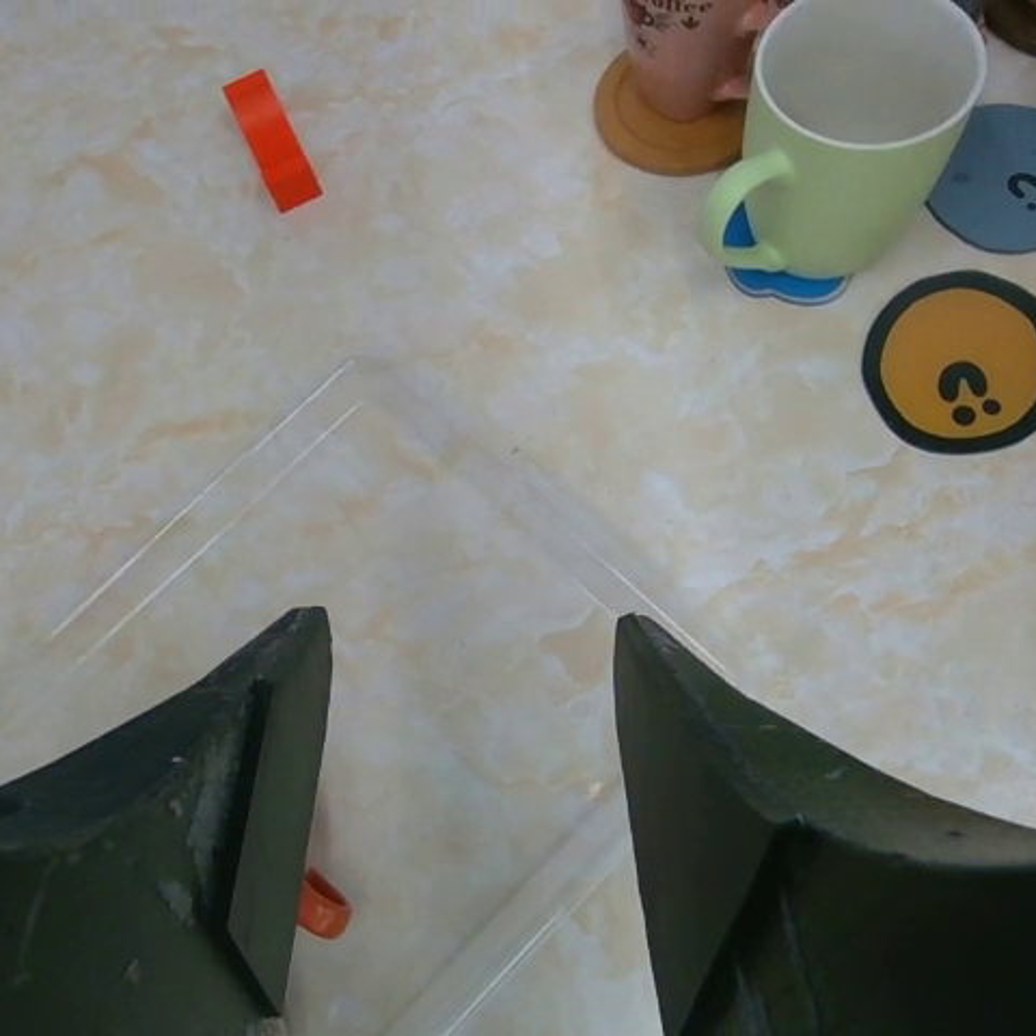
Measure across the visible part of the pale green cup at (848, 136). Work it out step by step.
True span ≈ 7.6 cm
Edge pixels: (750, 105), (943, 166)
Span in pixels = √((943 - 750)² + (166 - 105)²) = 202 px
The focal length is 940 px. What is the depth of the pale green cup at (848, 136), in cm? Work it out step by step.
Depth = focal length · true span / span in pixels = 940 · 7.6 / 202 = 35.4 cm
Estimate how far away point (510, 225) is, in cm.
47.0
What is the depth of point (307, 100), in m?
0.520
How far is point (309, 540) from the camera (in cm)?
42.8
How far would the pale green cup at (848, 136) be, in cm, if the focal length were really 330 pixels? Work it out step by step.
Depth = focal length · true span / span in pixels = 330 · 7.6 / 202 = 12.4 cm
